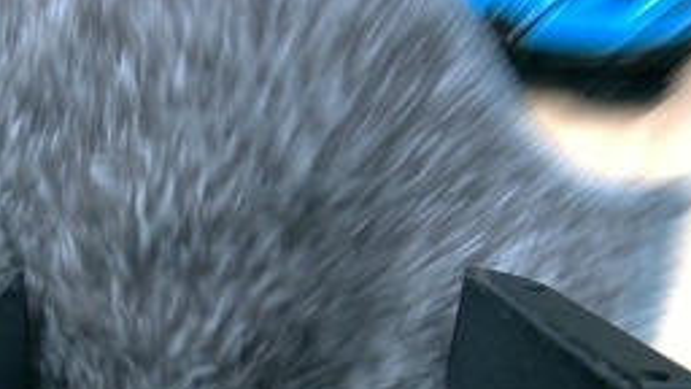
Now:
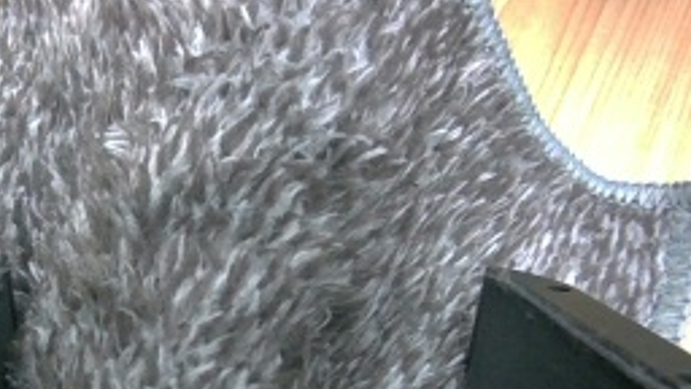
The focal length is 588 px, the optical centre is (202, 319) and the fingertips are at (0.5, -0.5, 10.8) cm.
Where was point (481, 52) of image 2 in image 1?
[457, 62]
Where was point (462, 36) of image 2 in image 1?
[437, 50]
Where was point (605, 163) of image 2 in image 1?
[591, 160]
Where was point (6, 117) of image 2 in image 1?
out of view
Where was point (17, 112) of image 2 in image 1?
out of view
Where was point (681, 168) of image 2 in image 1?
[665, 164]
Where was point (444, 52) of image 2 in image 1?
[418, 68]
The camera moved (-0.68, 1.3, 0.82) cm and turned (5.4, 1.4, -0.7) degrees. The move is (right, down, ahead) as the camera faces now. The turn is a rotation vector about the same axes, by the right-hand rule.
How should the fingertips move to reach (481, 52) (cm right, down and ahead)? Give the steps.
Same point in image 1: (457, 62)
Lens distortion: small
Corrected for the turn = (457, 62) rotated by (-5.4, -1.4, 0.7) degrees = (434, 131)
Parallax in y = 131 - 52 = 79 px
Pixels from centre = 131 - 319 = -188 px
Depth = (focal length * move down - pixels from centre * move ahead) / parallax = (588 * 1.3 - (-188) * 0.82) / 79 = (764.4 - (-154.16)) / 79 = 918.56 / 79 = 11.6 cm
Right of the camera = (x - centre x) * depth / focal length = (481 - 202) * 11.6 / 588 = 5.5 cm
Down from the camera = (y - centre y) * depth / focal length = (52 - 319) * 11.6 / 588 = -5.3 cm
From the fingertips = (right, down, depth) - fingertips = (5.5, -5.3, 11.6) - (0.5, -0.5, 10.8) = (5.0, -4.8, 0.8) cm
Would the fingertips close on that exact spot? no
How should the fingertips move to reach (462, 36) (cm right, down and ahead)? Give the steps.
Same point in image 1: (437, 50)
Lens distortion: small
Corrected for the turn = (437, 50) rotated by (-5.4, -1.4, 0.7) degrees = (415, 119)
Parallax in y = 119 - 36 = 83 px
Pixels from centre = 119 - 319 = -200 px
Depth = (focal length * move down - pixels from centre * move ahead) / parallax = (588 * 1.3 - (-200) * 0.82) / 83 = (764.4 - (-164)) / 83 = 928.4 / 83 = 11.2 cm
Right of the camera = (x - centre x) * depth / focal length = (462 - 202) * 11.2 / 588 = 5.0 cm
Down from the camera = (y - centre y) * depth / focal length = (36 - 319) * 11.2 / 588 = -5.4 cm
From the fingertips = (right, down, depth) - fingertips = (5.0, -5.4, 11.2) - (0.5, -0.5, 10.8) = (4.5, -4.9, 0.4) cm
Would the fingertips close on that exact spot? no
